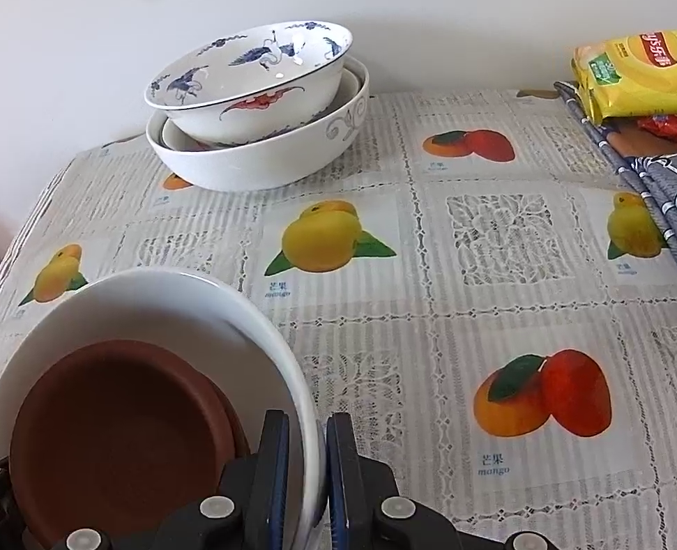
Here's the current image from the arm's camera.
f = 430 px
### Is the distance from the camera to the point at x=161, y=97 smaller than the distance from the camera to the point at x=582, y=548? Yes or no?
no

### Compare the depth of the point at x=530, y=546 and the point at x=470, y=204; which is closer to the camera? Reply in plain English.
Going with the point at x=530, y=546.

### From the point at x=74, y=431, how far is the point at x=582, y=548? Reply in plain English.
About 22.9cm apart.

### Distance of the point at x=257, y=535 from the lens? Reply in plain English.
About 6.8cm from the camera.

